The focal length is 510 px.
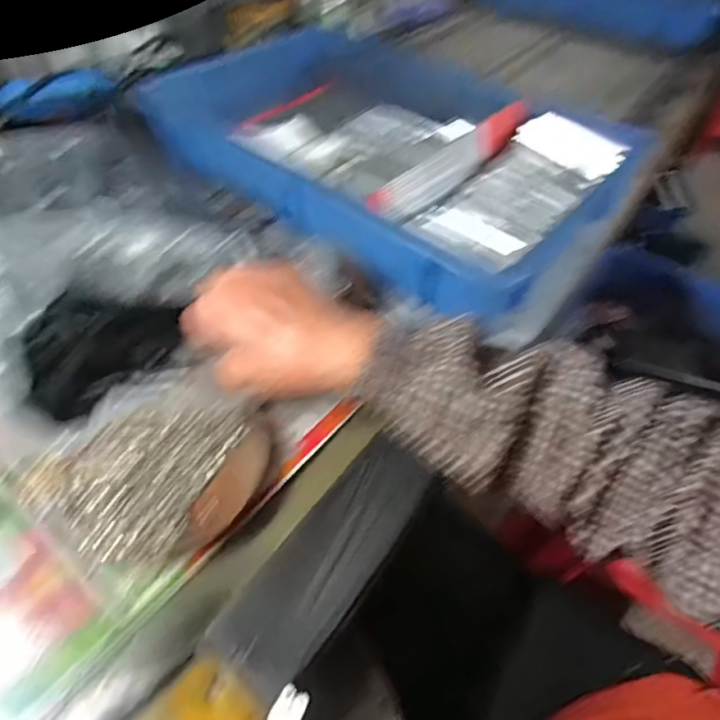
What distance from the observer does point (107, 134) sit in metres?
0.41

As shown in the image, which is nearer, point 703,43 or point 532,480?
point 532,480

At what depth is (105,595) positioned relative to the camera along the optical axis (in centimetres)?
27.1

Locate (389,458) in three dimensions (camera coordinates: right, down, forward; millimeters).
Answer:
(18, 61, 310)

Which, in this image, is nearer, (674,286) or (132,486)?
(132,486)

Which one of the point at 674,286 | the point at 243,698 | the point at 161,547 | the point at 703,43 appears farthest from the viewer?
the point at 703,43

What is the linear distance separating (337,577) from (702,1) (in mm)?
1120

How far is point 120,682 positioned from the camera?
0.799 ft

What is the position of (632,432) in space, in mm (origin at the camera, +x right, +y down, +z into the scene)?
(141, 37, 261)

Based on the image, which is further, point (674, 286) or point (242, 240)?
point (674, 286)

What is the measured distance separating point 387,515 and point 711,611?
0.519 feet

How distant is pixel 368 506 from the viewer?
0.30 m

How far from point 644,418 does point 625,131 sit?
1.258 ft

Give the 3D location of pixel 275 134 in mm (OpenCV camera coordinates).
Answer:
(-98, -259, 582)

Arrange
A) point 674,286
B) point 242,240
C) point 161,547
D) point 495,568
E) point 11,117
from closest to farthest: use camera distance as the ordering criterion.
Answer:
point 161,547 → point 242,240 → point 495,568 → point 11,117 → point 674,286

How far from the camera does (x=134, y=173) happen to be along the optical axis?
40.6cm

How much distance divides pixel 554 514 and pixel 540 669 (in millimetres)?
182

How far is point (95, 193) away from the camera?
384 millimetres

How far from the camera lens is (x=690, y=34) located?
902 mm

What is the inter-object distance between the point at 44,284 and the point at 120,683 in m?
0.23

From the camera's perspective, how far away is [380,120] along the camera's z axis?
0.62 m

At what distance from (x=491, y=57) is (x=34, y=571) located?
87.2 cm

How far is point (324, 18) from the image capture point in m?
0.66
